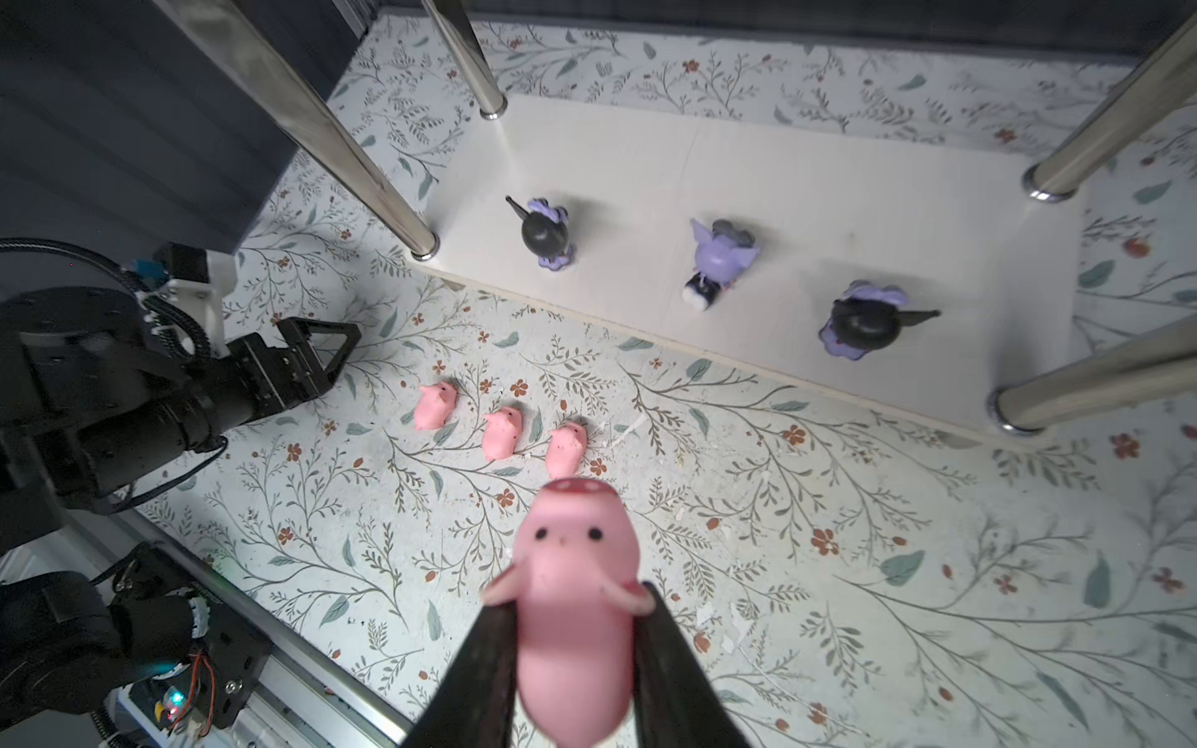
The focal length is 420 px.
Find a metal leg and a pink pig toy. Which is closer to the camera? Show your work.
Metal leg: at (214, 24), depth ≈ 21.7 cm
Pink pig toy: at (505, 424), depth ≈ 37.1 cm
Comparison: 21.7 < 37.1
Closer to the camera: metal leg
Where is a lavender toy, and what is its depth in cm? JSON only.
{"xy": [725, 253], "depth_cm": 29.1}
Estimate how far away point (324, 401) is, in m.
0.456
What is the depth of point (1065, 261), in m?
0.273
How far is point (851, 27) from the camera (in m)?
0.452
